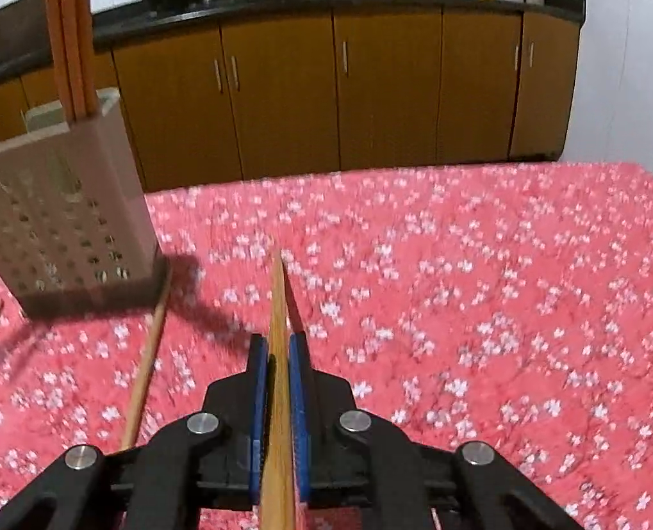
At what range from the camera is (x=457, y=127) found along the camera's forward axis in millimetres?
1503

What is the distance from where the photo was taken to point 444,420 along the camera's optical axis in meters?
0.20

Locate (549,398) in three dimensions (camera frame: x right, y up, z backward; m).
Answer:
(0.135, -0.080, -0.199)

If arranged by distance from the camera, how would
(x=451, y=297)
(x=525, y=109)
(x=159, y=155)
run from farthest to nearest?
(x=525, y=109) > (x=159, y=155) > (x=451, y=297)

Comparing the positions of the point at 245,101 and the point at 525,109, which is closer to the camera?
the point at 245,101

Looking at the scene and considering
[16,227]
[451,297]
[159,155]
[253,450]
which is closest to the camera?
[253,450]

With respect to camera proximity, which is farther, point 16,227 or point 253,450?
point 16,227

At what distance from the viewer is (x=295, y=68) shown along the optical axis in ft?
4.05

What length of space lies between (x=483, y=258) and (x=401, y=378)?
0.440ft

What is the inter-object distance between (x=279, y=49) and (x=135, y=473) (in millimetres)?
1357

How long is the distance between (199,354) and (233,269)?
3.22 inches

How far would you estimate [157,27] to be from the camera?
103.5 cm

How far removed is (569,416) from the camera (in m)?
0.19

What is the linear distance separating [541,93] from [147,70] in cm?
161.3

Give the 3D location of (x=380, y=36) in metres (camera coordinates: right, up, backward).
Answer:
(0.209, 0.792, -1.215)

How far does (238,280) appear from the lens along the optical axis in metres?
0.29

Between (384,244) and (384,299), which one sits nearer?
(384,299)

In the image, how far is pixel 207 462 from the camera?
0.07 metres

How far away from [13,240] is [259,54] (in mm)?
1192

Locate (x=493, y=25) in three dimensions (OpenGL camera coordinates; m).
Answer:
(0.685, 0.913, -1.238)

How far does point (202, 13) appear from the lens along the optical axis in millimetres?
1047

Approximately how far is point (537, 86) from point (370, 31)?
81.2cm

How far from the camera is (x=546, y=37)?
1.29 m
